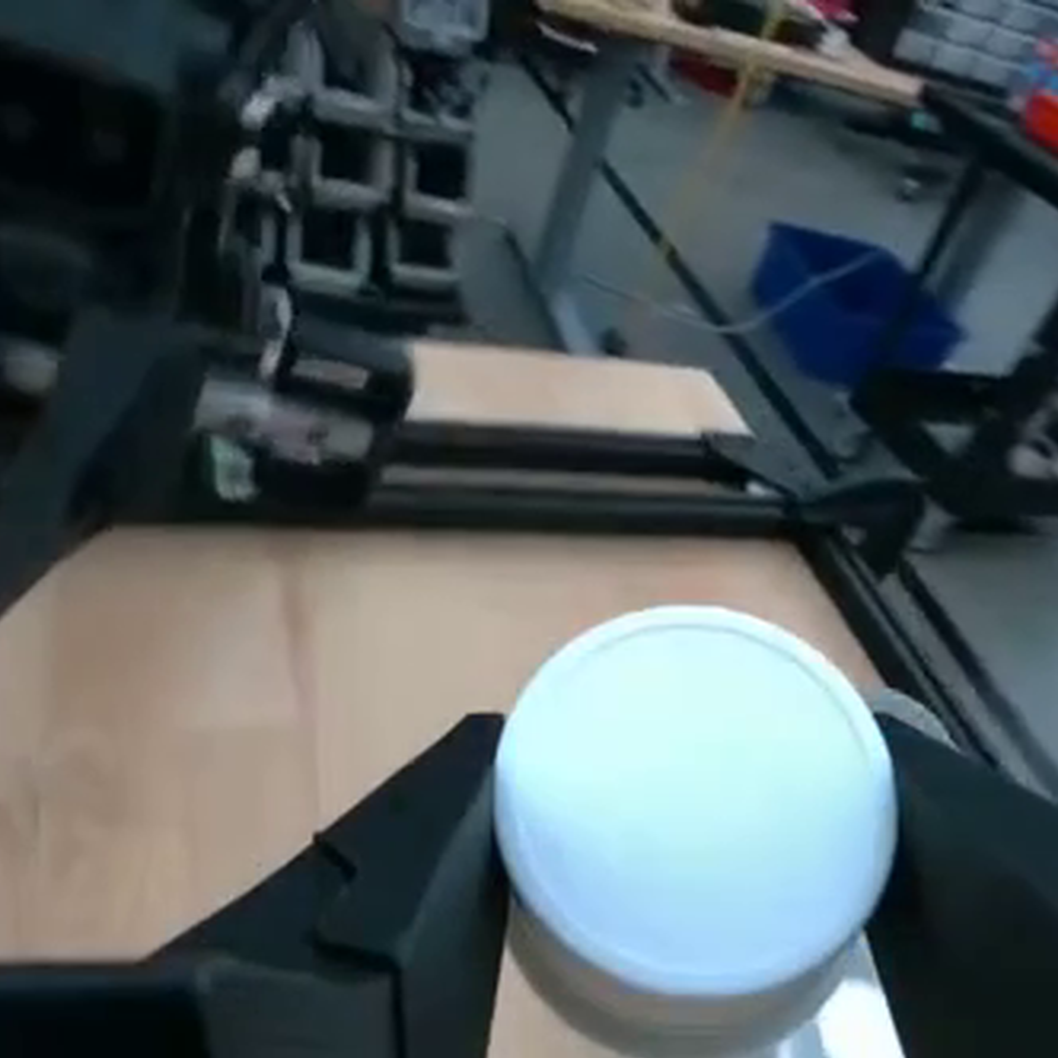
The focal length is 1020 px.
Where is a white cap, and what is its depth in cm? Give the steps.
Position in the image: (689, 750)
Edge pixels: (625, 1008), (757, 622)
Size in pixels = √((757 - 625)² + (1008 - 622)²) = 408 px
True size ≈ 3.4 cm
Distance from the camera = focal length × true size / size in pixels = 1020 × 3.4 / 408 = 8.5 cm
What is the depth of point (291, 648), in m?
0.463
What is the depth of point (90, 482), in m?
0.223
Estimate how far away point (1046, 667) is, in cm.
224.0
